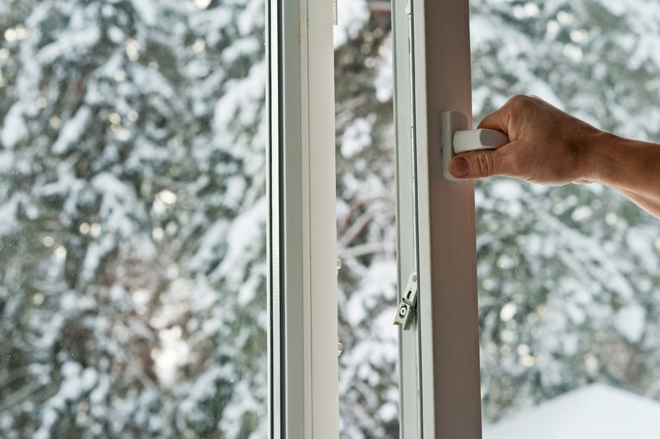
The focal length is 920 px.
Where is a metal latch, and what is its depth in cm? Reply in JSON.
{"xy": [407, 303], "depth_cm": 97.2}
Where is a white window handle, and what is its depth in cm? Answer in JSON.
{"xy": [464, 138], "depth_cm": 94.7}
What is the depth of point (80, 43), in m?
0.873
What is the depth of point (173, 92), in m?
0.942
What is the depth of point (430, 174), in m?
0.948
